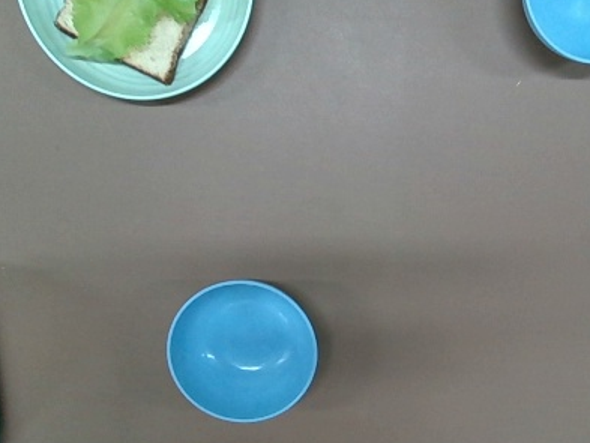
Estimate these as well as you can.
How far into the scene is the surface at (x=287, y=313), counting from the camera?
A: 554 mm
B: 1128 mm
A
Distance of the surface at (x=54, y=418) from the lens?
A: 348 mm
B: 605 mm
C: 115 mm
D: 200 mm
B
Taking 400 mm as the threshold, is the surface at (x=186, y=30) beyond it from the camera?
A: Yes
B: No
A
Depth reading at the surface at (x=410, y=230)?
A: 550 mm
B: 377 mm
C: 258 mm
D: 803 mm
A
